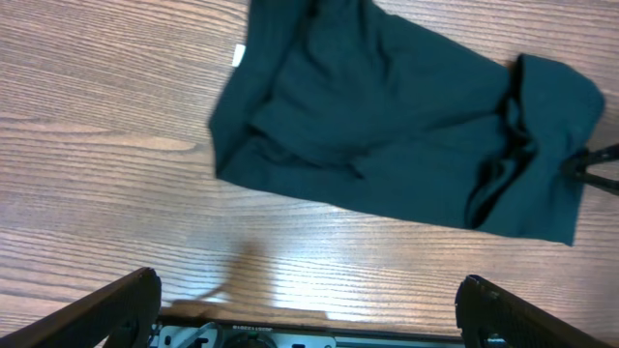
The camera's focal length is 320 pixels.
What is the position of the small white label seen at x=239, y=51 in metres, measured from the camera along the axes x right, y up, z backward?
(-0.080, 0.139, -0.354)
